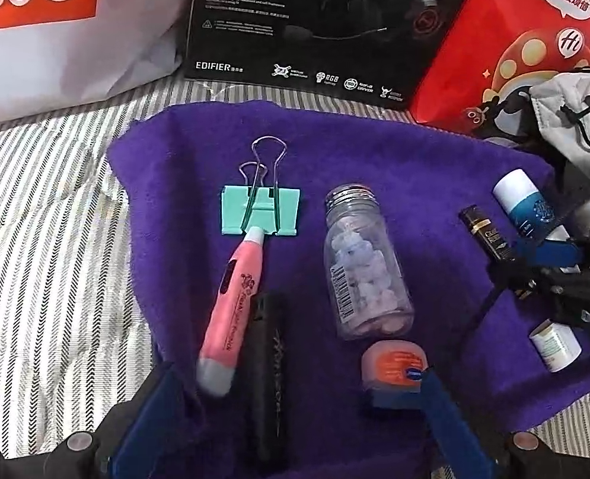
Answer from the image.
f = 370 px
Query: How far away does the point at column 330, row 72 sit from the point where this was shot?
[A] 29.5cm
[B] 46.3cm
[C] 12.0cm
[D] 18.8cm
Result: [A] 29.5cm
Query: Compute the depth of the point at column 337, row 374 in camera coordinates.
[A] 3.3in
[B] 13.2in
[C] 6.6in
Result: [C] 6.6in
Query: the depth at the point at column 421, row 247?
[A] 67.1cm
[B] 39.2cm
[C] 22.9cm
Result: [C] 22.9cm
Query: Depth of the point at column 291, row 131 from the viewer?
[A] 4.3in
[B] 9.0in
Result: [B] 9.0in
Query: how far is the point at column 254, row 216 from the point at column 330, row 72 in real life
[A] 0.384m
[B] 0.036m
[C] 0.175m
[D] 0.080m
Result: [C] 0.175m
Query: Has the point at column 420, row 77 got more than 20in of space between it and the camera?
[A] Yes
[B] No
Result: [B] No
